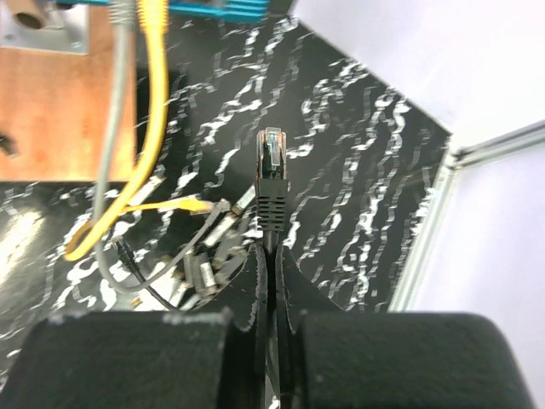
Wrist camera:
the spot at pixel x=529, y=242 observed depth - 18.7 in
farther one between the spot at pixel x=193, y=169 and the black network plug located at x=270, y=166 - the spot at pixel x=193, y=169
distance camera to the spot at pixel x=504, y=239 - 20.1 in
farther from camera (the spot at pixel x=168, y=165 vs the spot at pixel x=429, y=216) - the spot at pixel x=429, y=216
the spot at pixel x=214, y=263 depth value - 18.3 in
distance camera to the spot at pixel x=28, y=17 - 14.8 in
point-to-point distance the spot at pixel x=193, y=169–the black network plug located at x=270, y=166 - 14.2 in
